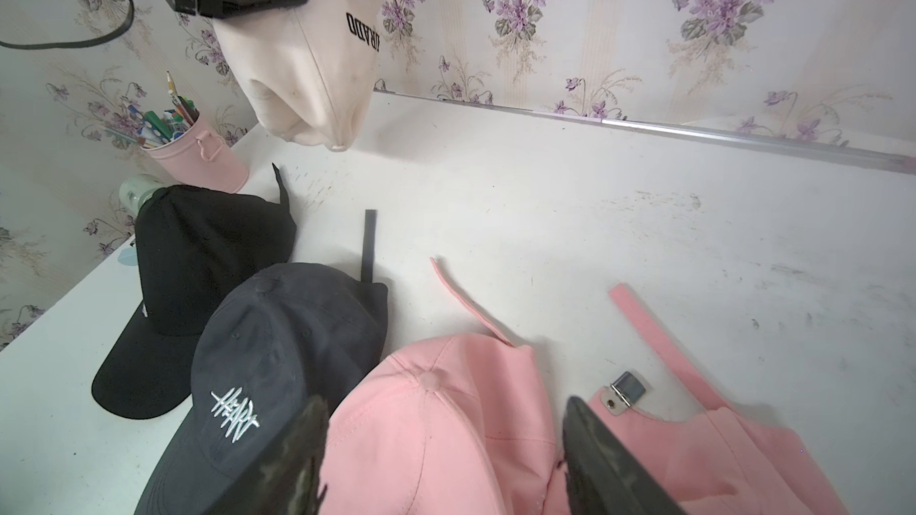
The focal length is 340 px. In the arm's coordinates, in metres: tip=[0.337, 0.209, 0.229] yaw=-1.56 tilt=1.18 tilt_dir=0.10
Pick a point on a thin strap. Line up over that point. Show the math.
Thin strap: at (710, 398)
Where the gripper would land: (492, 478)
Offset right in the picture ~ 0.168 m
Offset up in the picture ~ 0.052 m
Picture right, in the arm's axes = (cos(yaw), sin(yaw)) = (cos(-1.56), sin(-1.56)) = (0.011, -1.000)
Picture up, in the arm's axes = (-sin(yaw), cos(yaw)) = (1.000, 0.011)
Move = offset right * picture right + offset up * picture up = 0.168 * (0.011, -1.000) + 0.052 * (1.000, 0.011) = (0.054, -0.167) m
Target = tip + move = (0.337, 0.209) + (0.054, -0.167) = (0.391, 0.042) m
Distance to move = sqrt(0.054**2 + (-0.167)**2) = 0.176 m
Lined up before moving (within 0.02 m)? 0.176 >= 0.02, so no
